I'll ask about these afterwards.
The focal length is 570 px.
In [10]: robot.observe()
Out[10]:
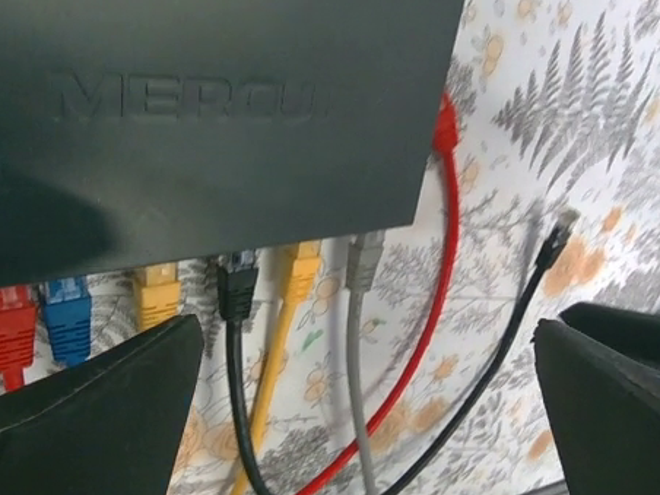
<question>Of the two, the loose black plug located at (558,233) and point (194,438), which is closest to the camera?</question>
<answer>Point (194,438).</answer>
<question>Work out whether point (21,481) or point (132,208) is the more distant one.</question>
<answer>Point (132,208).</answer>
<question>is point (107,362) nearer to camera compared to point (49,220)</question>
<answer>Yes.</answer>
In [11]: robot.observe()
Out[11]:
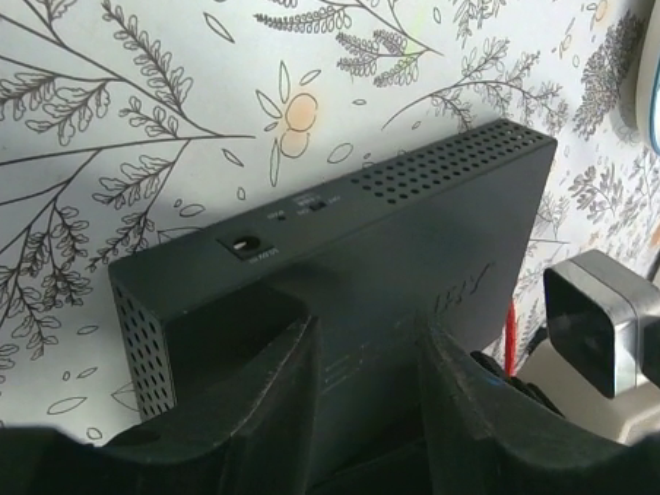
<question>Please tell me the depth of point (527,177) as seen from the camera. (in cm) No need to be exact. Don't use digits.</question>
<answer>Twenty centimetres.</answer>
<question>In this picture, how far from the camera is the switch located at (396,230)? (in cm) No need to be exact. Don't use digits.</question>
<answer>Sixteen centimetres.</answer>
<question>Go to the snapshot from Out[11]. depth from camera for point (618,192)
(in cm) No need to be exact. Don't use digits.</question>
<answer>Thirty-seven centimetres.</answer>
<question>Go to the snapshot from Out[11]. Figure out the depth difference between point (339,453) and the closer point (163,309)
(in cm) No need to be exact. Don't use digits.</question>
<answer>Eight centimetres.</answer>
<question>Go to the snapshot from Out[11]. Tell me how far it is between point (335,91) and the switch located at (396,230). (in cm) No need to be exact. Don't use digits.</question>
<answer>Four centimetres.</answer>
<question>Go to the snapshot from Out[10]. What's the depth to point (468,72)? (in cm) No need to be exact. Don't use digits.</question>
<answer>Twenty-five centimetres.</answer>
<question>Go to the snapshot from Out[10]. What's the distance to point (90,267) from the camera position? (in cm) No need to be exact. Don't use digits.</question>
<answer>Sixteen centimetres.</answer>
